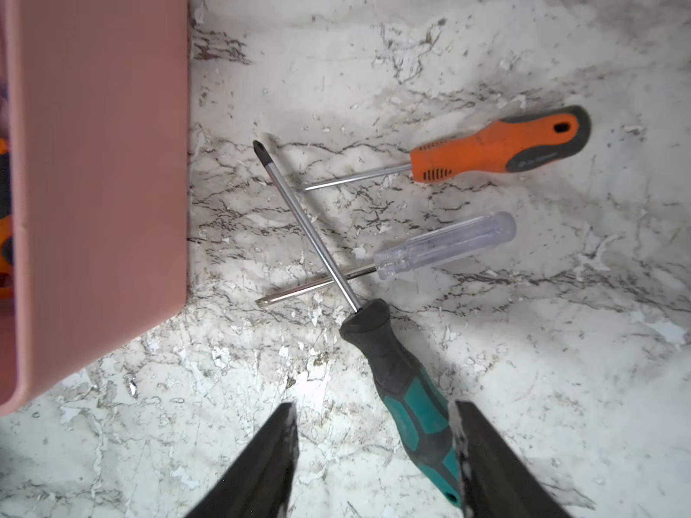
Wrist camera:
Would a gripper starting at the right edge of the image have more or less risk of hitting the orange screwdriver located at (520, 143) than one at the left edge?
More.
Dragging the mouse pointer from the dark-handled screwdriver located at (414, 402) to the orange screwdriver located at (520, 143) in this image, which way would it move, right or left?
Right.
